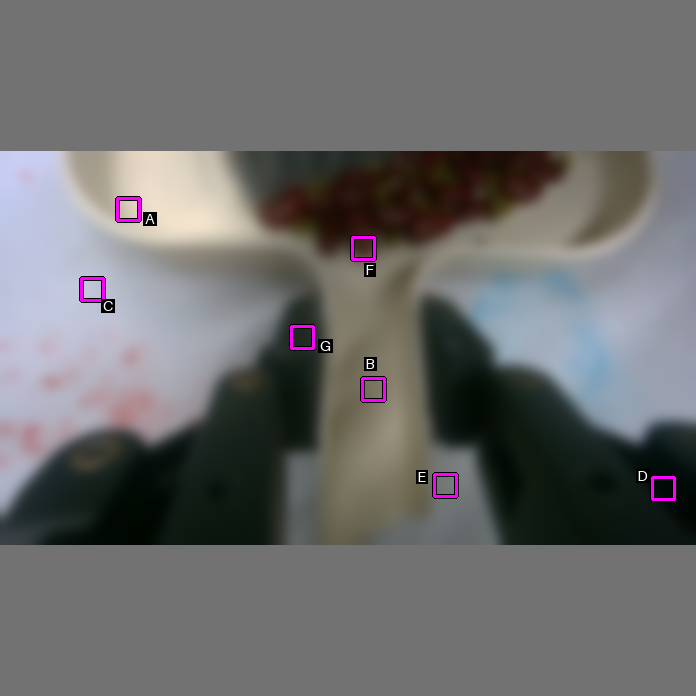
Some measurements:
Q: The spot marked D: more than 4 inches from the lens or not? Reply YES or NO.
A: NO
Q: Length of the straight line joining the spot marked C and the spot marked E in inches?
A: 4.9 inches
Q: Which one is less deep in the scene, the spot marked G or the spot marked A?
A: The spot marked G
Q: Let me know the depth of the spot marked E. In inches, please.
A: 4.1 inches
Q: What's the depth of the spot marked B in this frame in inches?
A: 3.9 inches
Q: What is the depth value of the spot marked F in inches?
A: 4.1 inches
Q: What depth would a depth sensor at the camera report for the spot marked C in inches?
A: 4.4 inches
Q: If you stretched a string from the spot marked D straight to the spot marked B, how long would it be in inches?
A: 2.4 inches
